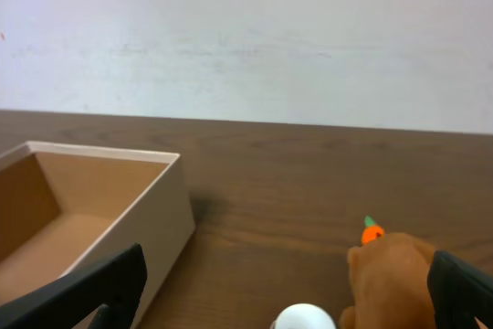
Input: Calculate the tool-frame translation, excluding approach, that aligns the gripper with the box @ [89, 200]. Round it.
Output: The gripper should go 23 cm to the left and 12 cm down.
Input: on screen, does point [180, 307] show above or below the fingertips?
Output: In the photo, point [180, 307] is below the fingertips.
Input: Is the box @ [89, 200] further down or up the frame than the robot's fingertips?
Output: In the frame, the box @ [89, 200] appears further up.
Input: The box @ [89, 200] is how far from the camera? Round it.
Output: Looks like 35 cm.
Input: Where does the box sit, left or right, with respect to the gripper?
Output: Easy: left.
